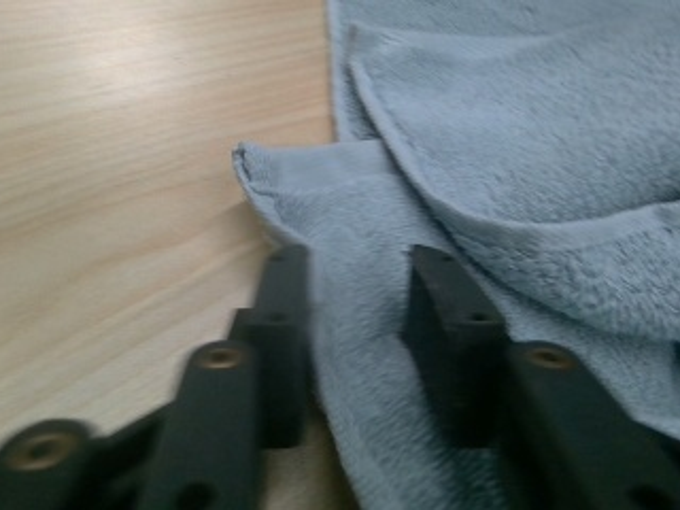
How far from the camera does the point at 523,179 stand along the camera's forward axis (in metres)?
0.136

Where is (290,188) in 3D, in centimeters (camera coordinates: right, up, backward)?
(-1.3, 1.7, -11.8)

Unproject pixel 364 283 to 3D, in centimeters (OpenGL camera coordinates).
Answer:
(0.5, -0.6, -10.0)

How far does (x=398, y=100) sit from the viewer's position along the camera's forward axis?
0.162m

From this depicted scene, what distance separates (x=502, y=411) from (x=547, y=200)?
0.075 metres

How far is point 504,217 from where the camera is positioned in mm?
123

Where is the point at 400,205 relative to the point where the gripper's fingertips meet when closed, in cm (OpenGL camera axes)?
(1.2, 2.1, -0.8)

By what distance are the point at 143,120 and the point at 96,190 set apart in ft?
0.099

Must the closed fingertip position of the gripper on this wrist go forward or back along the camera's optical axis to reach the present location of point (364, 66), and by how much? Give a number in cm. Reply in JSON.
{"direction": "forward", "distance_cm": 5.5}

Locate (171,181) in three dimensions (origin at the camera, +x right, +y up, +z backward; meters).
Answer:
(-0.049, 0.021, -0.130)

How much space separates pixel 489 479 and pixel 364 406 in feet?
0.078

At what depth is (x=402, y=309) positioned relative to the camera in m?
0.099

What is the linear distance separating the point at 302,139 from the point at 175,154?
0.137ft

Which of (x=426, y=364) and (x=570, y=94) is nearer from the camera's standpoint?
(x=426, y=364)

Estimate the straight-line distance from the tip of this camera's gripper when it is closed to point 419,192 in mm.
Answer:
32

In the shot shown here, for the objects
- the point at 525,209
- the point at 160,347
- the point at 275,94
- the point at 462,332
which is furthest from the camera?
the point at 275,94

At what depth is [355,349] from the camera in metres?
0.094

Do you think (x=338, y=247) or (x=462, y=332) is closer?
(x=462, y=332)

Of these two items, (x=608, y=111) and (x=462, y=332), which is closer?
(x=462, y=332)

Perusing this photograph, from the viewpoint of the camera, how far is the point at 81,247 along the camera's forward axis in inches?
4.43

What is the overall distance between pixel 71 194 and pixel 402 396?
99 mm

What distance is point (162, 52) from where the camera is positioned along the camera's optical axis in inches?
6.19

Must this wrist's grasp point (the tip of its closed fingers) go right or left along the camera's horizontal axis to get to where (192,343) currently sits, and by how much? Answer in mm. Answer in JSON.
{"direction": "left", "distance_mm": 39}

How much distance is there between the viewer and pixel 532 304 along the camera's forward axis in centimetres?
10.6

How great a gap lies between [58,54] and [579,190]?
16.6 centimetres

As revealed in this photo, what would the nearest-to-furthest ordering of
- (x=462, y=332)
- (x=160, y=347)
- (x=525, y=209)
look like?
1. (x=462, y=332)
2. (x=160, y=347)
3. (x=525, y=209)

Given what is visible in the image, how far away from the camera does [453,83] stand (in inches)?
6.80
